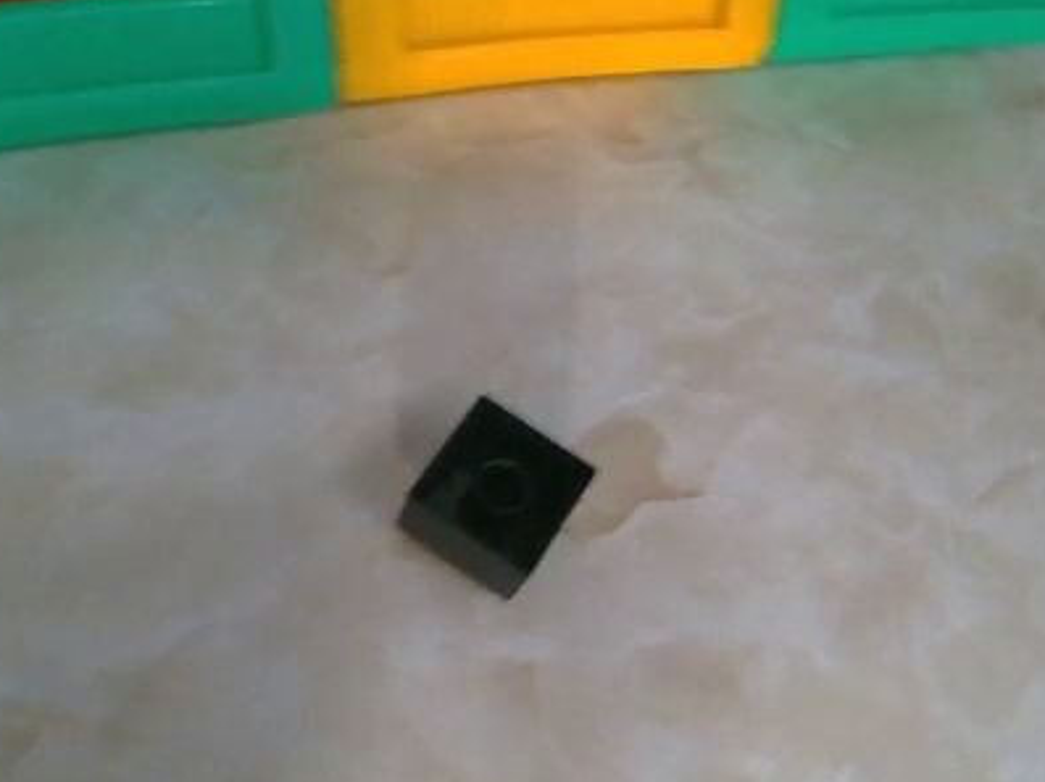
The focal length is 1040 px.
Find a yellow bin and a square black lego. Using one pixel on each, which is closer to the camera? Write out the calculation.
Yellow bin: pixel (546, 17), depth ≈ 25.7 cm
Square black lego: pixel (493, 498), depth ≈ 22.5 cm
Compare the depths: 22.5 < 25.7
Closer to the camera: square black lego
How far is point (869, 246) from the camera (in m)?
0.303
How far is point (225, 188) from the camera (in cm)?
26.9
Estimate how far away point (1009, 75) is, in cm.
34.4
